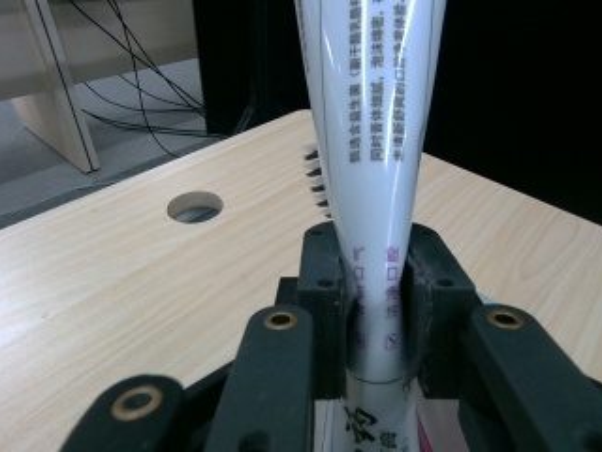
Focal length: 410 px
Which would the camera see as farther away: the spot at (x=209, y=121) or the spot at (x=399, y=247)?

It would be the spot at (x=209, y=121).

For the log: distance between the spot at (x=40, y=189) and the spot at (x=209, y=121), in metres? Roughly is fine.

Somewhere around 0.6 metres.

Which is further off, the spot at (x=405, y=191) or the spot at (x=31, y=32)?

It's the spot at (x=31, y=32).

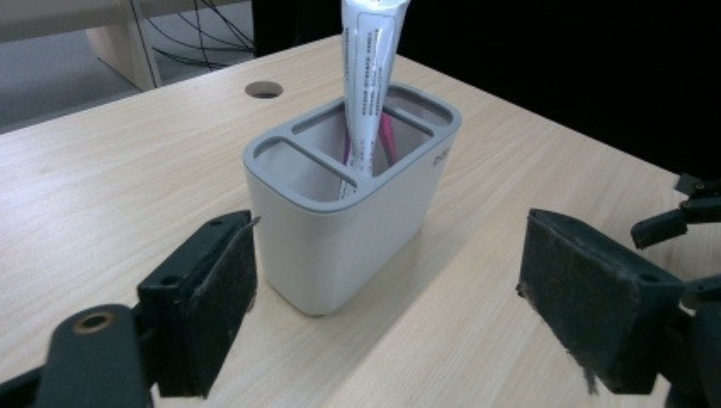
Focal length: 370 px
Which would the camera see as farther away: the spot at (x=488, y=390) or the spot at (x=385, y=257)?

It would be the spot at (x=385, y=257).

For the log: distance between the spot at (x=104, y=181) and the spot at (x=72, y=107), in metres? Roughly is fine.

Somewhere around 1.6 metres.

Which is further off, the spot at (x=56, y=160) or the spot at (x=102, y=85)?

It's the spot at (x=102, y=85).

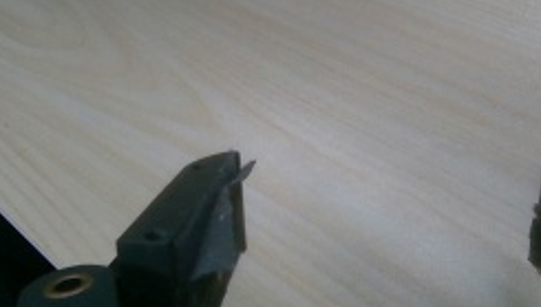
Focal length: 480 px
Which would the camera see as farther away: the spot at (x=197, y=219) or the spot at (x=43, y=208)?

It would be the spot at (x=43, y=208).

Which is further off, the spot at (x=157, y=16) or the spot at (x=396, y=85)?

It's the spot at (x=157, y=16).

